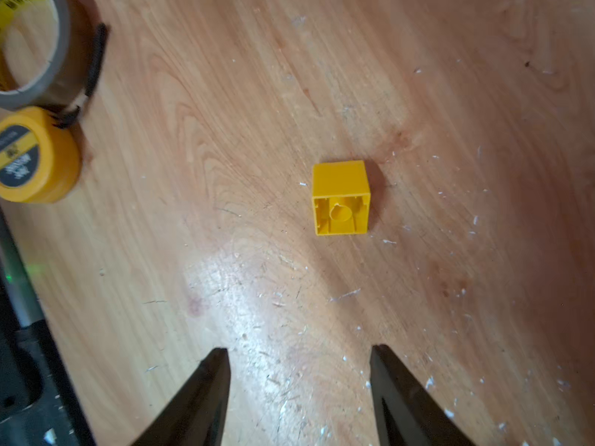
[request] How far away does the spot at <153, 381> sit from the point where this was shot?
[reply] 0.189 m.
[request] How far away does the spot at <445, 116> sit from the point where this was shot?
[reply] 0.157 m.
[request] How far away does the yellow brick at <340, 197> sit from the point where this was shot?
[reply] 0.137 m.
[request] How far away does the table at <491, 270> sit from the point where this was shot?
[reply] 0.154 m.
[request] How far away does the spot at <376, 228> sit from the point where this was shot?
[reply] 0.164 m.
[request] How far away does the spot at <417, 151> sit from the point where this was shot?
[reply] 0.160 m.
